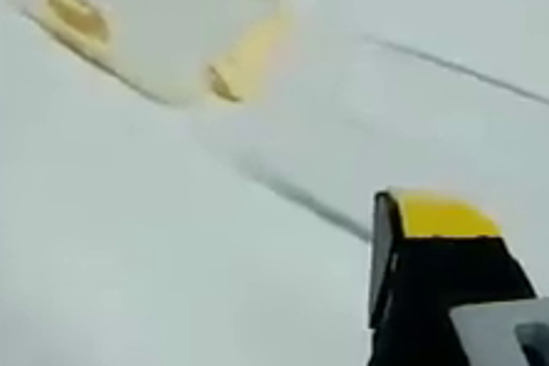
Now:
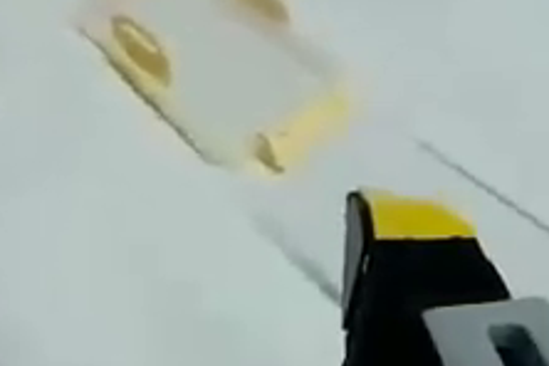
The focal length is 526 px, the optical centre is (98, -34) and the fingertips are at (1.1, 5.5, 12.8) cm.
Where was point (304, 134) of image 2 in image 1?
[253, 58]
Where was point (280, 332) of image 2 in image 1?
[262, 256]
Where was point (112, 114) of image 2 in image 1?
[58, 80]
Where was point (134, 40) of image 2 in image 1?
[68, 6]
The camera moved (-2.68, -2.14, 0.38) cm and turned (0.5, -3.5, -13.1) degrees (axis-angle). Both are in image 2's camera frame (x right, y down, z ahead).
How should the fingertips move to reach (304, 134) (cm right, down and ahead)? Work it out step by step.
In image 1: (253, 58)
Lens distortion: too large to triangulate
Estimated depth ≈ 26.4 cm
Right of the camera ≈ 11.3 cm
Down from the camera ≈ 9.3 cm
Offset = (right, down, depth) − fingertips = (11.3, 9.3, 26.4) − (1.1, 5.5, 12.8) = (10.2, 3.8, 13.6) cm
If I closed now, would that point be between the fingertips? no
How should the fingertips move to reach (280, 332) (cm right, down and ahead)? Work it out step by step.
In image 1: (262, 256)
Lens distortion: too large to triangulate
Estimated depth ≈ 16.8 cm
Right of the camera ≈ 7.5 cm
Down from the camera ≈ 15.1 cm
Offset = (right, down, depth) − fingertips = (7.5, 15.1, 16.8) − (1.1, 5.5, 12.8) = (6.4, 9.6, 4.0) cm
If I closed now, would that point be between the fingertips? no
